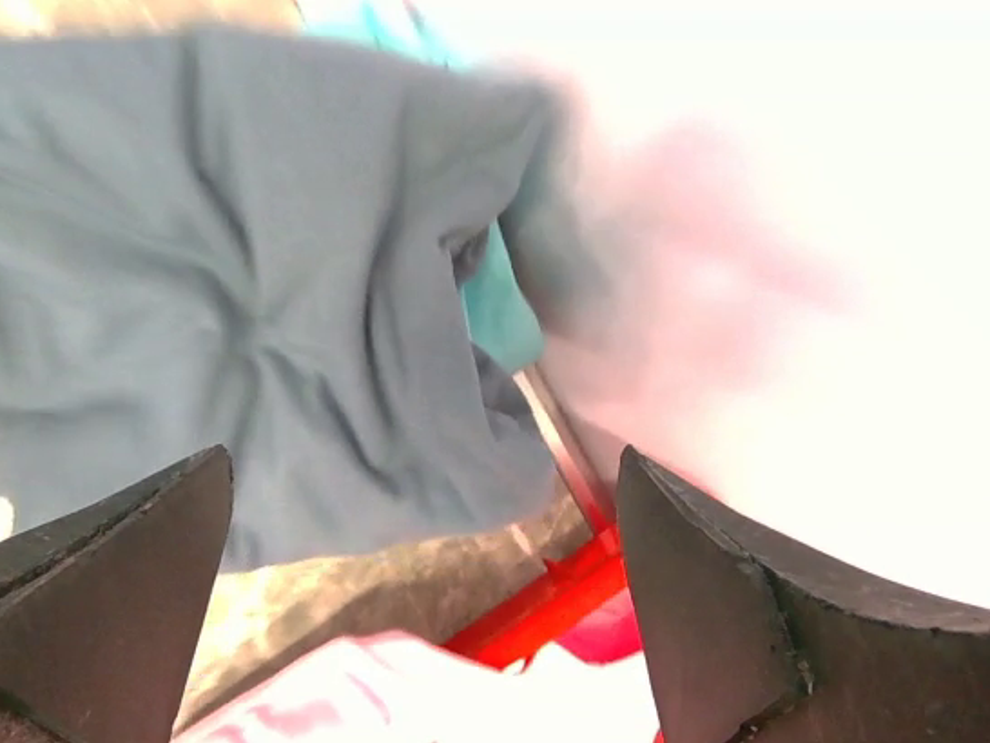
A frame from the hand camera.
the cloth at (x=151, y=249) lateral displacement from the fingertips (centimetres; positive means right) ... -10.8
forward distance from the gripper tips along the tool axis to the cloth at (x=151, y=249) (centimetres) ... 12.9
